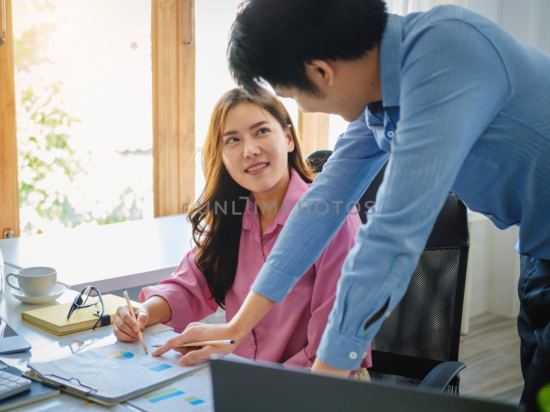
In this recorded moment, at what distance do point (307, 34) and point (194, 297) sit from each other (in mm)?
908

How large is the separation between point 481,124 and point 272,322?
84cm

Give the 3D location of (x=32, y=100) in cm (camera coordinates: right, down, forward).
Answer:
(-97, -42, 233)

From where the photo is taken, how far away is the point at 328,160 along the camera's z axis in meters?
1.19

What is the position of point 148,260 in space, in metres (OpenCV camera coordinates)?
(-0.44, 0.19, 2.04)

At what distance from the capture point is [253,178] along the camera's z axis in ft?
5.15

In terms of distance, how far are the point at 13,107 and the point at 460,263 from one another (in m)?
1.76

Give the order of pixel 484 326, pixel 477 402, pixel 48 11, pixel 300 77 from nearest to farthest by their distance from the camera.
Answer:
pixel 477 402 < pixel 300 77 < pixel 48 11 < pixel 484 326

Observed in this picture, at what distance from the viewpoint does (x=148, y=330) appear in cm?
127

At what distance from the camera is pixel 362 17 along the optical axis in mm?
813

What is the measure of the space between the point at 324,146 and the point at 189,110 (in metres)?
0.90

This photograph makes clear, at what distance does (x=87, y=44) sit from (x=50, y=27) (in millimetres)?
166

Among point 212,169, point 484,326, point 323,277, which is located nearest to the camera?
point 323,277

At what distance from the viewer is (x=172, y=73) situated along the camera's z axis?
2694 millimetres

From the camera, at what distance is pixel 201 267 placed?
1.55 meters

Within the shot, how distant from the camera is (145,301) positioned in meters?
1.39

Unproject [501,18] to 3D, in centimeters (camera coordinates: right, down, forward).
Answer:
(127, -105, 324)

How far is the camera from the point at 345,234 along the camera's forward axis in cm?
144

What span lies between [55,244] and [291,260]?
1409mm

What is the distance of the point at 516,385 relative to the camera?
264cm

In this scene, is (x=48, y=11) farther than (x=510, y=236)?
No

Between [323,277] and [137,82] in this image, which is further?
[137,82]

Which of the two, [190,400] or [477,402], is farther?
[190,400]
